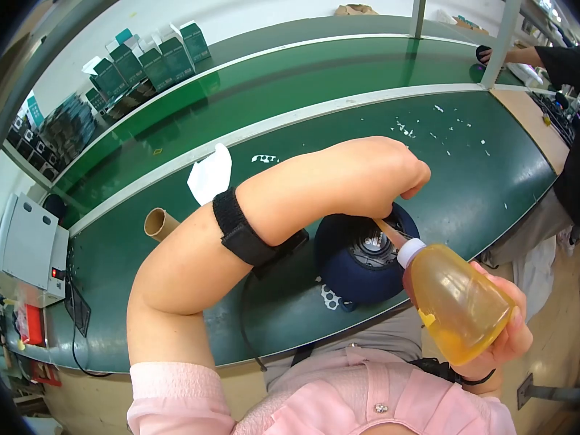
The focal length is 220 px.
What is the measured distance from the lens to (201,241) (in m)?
0.15

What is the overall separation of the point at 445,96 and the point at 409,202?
425mm

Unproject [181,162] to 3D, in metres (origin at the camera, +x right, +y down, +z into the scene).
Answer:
(-0.240, -0.121, 0.440)

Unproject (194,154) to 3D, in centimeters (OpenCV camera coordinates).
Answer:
(-21.4, -13.9, 45.2)

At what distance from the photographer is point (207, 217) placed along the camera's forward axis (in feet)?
0.53

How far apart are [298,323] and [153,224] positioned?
25.8cm

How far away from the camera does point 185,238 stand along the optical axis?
159mm

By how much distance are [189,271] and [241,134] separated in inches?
14.81

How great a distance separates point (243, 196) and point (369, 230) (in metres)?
0.15

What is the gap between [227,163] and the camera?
0.42 metres

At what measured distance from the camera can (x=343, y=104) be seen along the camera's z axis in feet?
1.50

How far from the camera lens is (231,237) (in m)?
0.15

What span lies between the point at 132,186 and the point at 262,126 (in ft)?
1.17

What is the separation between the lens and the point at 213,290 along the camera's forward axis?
0.17 m

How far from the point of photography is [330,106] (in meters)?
0.46

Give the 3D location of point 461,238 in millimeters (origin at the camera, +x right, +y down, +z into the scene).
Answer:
(288, 35, 293)

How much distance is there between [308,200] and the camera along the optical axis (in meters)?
0.15
